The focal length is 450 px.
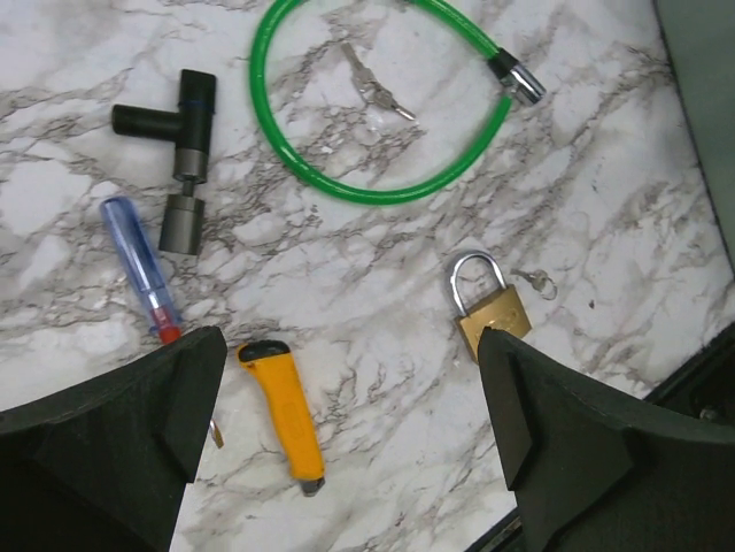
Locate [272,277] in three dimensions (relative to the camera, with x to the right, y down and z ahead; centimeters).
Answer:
(-7.8, -0.3, 35.6)

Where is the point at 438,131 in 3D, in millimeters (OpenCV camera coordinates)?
(59, -132, 397)

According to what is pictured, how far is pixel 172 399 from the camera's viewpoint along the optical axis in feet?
0.357

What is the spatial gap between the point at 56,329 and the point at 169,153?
0.145 meters

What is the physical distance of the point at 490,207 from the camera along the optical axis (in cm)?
42.3

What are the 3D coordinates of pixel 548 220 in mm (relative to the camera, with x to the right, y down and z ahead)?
(177, -61, 448)

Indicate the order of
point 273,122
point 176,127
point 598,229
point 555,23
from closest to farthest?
point 176,127
point 273,122
point 555,23
point 598,229

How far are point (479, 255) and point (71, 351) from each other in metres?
0.331

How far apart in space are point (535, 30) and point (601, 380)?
365 millimetres

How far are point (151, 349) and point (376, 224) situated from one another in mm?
200

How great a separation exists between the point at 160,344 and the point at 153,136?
0.148 m

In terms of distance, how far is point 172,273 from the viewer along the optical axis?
1.084 ft

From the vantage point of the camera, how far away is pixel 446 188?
0.404 metres

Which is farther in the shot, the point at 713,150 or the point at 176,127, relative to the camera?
the point at 713,150

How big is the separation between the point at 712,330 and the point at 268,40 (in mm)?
595

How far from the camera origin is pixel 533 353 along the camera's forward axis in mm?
114

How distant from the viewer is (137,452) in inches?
3.64

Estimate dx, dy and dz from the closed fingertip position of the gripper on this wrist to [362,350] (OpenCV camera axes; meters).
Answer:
(-0.001, 0.040, 0.239)

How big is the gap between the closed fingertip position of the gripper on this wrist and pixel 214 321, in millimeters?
225

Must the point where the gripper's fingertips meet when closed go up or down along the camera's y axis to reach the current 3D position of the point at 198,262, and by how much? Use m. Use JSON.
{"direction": "up", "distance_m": 0.033}

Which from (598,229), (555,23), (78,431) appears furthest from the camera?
(598,229)

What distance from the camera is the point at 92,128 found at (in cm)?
30.5

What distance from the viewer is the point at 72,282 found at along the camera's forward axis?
0.308 metres

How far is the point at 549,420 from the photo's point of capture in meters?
0.092

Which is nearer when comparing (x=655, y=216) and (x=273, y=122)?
(x=273, y=122)

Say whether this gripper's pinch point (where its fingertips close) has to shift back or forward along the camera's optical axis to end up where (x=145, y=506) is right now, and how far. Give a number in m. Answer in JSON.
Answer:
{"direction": "back", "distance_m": 0.053}

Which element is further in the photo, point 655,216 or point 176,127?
point 655,216
